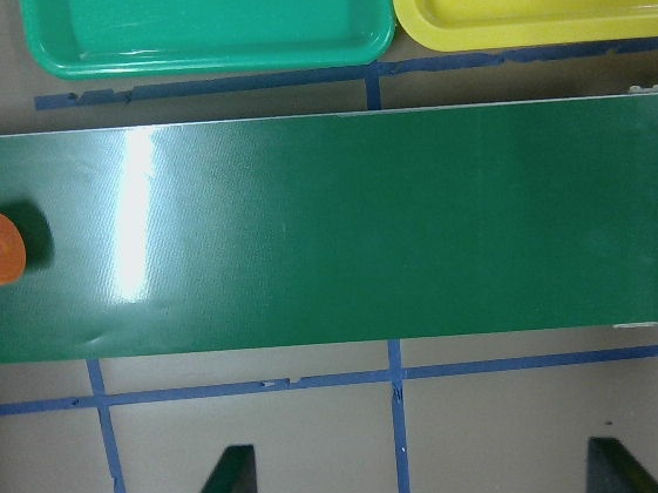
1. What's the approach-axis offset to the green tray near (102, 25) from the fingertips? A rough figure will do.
25 cm
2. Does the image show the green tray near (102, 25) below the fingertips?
No
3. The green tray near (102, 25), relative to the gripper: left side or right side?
Left
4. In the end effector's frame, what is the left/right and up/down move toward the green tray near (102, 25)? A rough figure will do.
Left by 21 cm and up by 20 cm
